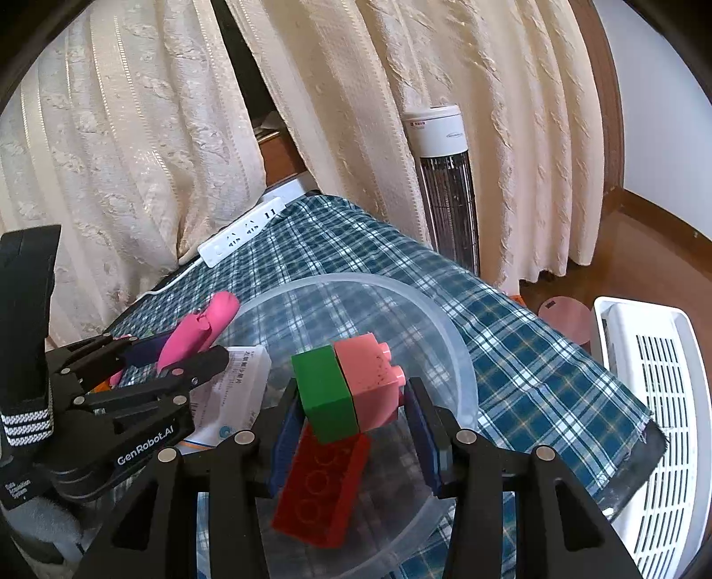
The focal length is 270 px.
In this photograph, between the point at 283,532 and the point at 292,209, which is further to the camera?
the point at 292,209

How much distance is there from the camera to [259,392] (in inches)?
7.03

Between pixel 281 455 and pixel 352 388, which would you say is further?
pixel 352 388

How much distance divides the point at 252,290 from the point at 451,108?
0.479m

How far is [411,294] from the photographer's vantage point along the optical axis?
0.173 m

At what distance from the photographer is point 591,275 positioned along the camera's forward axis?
98.0 cm

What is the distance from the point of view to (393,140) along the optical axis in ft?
1.343

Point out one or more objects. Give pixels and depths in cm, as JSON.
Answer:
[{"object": "bowl", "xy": [458, 356], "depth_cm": 12.9}, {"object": "tower heater", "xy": [447, 187], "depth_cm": 52.1}, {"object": "red brick", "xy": [322, 485], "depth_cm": 11.2}]

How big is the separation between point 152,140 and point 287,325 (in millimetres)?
497

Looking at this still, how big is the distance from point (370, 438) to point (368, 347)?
63 mm

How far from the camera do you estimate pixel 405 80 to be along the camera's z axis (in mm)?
409

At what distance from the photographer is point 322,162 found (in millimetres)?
507

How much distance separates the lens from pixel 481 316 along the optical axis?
0.177 metres

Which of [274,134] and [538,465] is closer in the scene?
[538,465]

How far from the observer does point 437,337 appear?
149 millimetres

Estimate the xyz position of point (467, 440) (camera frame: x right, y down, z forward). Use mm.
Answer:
(33, 39, 73)

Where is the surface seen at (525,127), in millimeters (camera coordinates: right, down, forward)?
(508, -567, 574)

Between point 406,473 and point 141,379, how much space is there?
13.48 inches
